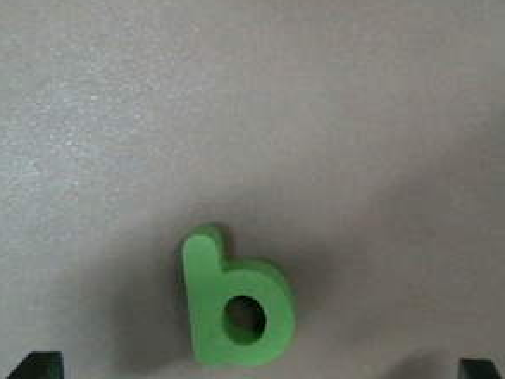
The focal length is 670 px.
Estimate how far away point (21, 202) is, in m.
0.16
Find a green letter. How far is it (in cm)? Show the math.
Pixel: (216, 278)
Edges: (189, 300), (288, 288)
Size in pixels = sqrt((288 - 189)^2 + (300 - 288)^2) = 100 px
True size ≈ 2.3 cm
Distance from the camera = focal length * true size / size in pixels = 670 * 2.3 / 100 = 15.4 cm
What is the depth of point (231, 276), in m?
0.15
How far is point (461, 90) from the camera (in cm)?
15.2
